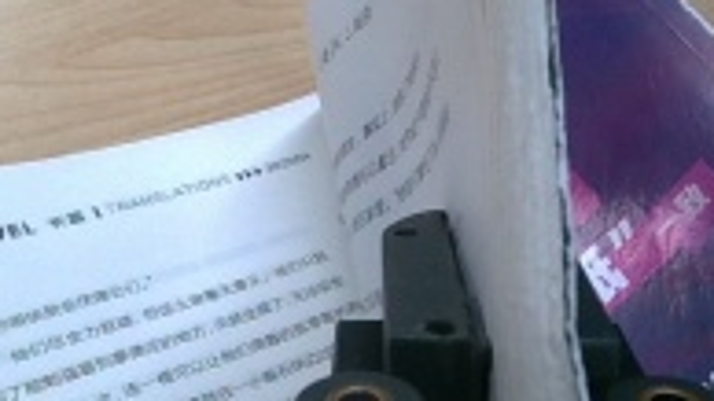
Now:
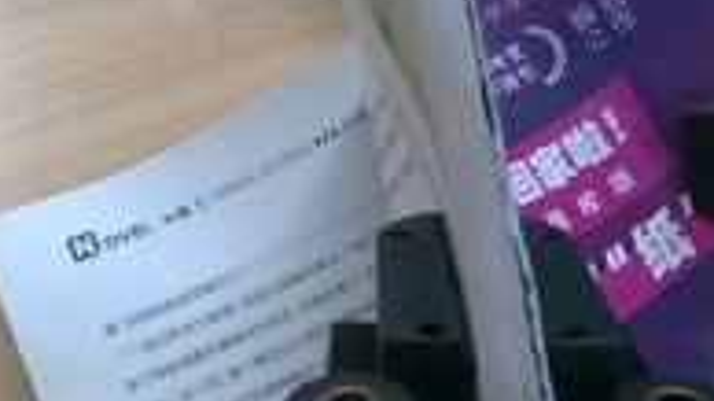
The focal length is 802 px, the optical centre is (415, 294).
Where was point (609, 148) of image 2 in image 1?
moved
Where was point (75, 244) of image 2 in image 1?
moved
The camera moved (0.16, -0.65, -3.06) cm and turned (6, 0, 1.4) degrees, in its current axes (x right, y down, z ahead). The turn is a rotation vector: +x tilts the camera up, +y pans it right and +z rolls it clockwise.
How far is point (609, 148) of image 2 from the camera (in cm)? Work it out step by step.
Same point in image 1: it moved, so can't triangulate
Depth by eye ≈ 16.9 cm
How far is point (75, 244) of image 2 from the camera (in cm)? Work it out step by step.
Same point in image 1: it moved, so can't triangulate
Depth by eye ≈ 19.6 cm
